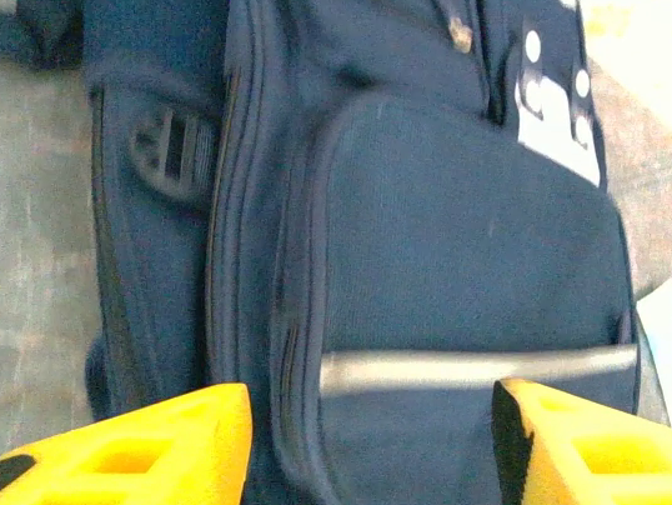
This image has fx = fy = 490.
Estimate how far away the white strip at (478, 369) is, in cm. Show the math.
True span ≈ 1.2 cm
Opposite edges: (477, 353), (479, 386)
Apparent span = √((479 - 477)² + (386 - 353)²) = 33 px
Depth = focal length × true span / apparent span = 490 × 1.2 / 33 = 17.8 cm
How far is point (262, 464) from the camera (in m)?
0.158
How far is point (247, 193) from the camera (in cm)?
16.3
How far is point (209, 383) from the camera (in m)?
0.159
